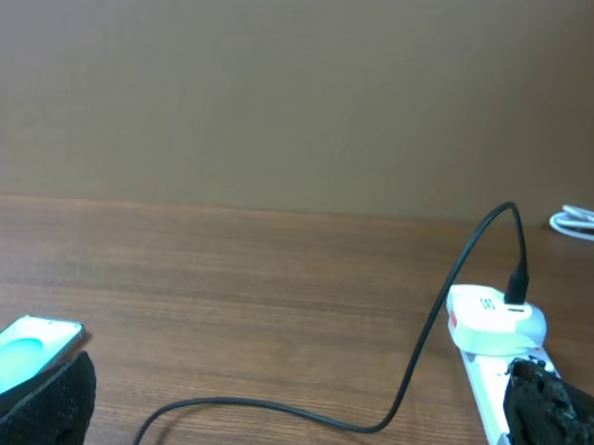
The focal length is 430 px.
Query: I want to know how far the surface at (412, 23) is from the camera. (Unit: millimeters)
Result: 524
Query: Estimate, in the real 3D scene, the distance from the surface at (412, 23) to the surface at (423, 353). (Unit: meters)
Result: 0.393
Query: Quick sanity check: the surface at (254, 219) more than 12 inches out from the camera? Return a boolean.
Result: True
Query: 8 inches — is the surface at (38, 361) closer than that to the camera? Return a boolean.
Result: False
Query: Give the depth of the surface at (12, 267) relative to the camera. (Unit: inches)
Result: 19.0
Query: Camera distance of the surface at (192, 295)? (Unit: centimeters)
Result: 44.5
